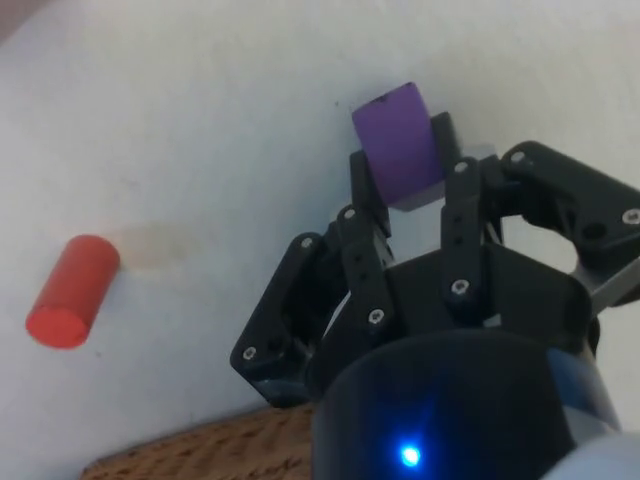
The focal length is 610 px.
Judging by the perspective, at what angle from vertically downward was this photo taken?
37°
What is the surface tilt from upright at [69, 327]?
87°
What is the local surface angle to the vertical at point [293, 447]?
21°
